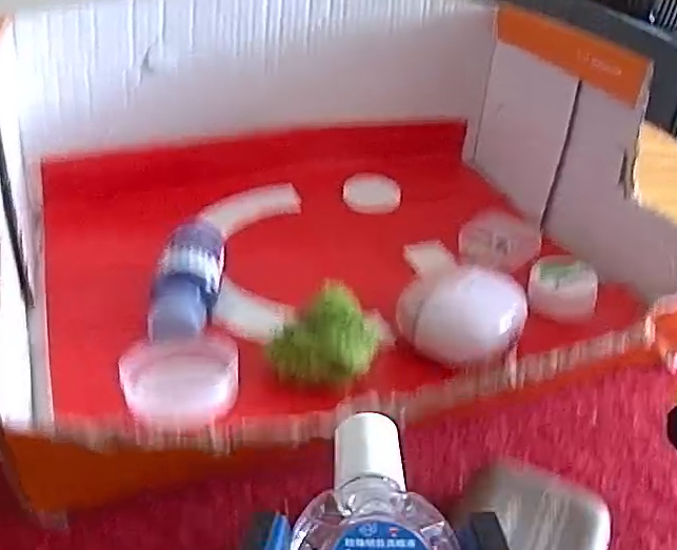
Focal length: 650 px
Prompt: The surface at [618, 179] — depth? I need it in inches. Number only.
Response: 12

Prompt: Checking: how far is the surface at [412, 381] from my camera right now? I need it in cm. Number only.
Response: 24

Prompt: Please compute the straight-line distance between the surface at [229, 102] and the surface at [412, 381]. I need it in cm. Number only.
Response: 19

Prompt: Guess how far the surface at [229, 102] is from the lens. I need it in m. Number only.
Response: 0.35

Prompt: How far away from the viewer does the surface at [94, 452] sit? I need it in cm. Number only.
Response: 16

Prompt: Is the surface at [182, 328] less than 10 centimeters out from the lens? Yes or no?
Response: no

